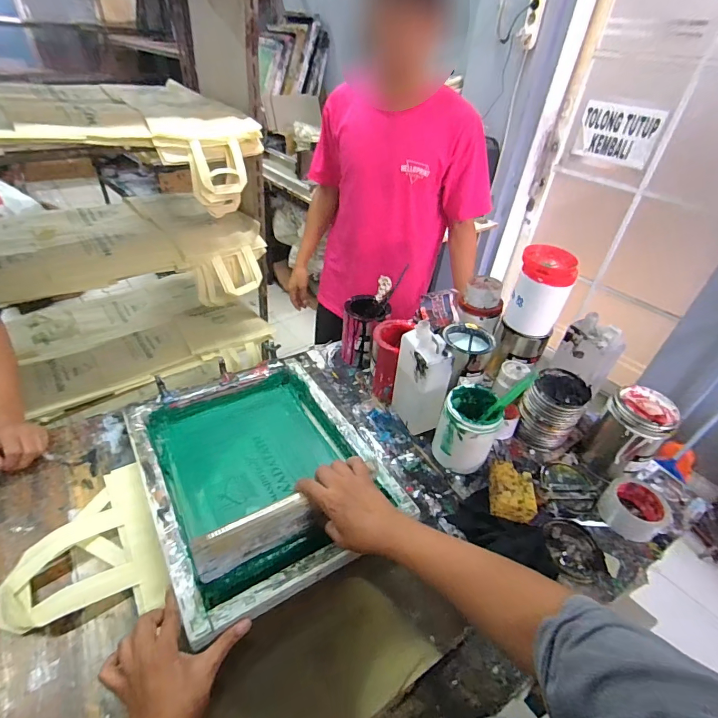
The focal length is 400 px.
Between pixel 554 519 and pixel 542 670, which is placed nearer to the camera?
pixel 542 670

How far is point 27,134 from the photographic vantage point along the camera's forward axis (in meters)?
0.901

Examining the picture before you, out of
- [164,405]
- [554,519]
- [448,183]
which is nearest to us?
[554,519]

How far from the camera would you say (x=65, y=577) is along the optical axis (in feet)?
1.901

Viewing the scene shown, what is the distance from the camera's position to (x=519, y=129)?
6.228 ft

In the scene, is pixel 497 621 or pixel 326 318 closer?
pixel 497 621

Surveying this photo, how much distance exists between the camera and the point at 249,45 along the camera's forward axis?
1137 millimetres

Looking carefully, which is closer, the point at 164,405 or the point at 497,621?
the point at 497,621

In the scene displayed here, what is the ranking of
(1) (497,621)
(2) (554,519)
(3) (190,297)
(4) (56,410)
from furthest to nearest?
1. (3) (190,297)
2. (4) (56,410)
3. (2) (554,519)
4. (1) (497,621)

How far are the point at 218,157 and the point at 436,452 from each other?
102.9cm

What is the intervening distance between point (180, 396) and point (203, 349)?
28.58 inches

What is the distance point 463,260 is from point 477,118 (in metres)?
0.362

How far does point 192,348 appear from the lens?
148.6cm

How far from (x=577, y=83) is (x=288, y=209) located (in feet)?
5.471

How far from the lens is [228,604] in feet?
1.675

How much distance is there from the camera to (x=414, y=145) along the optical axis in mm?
1002

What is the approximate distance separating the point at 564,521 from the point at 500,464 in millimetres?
146

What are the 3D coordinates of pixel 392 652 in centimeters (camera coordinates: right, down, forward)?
(5.6, 48.1, 65.4)

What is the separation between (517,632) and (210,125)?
4.421ft

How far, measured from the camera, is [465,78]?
199.4cm

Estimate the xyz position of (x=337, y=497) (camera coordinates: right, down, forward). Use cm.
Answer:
(-2.9, 18.6, 53.5)

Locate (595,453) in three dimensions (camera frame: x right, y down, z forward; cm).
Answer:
(47.2, 18.9, 79.7)

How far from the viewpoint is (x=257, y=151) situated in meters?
1.214
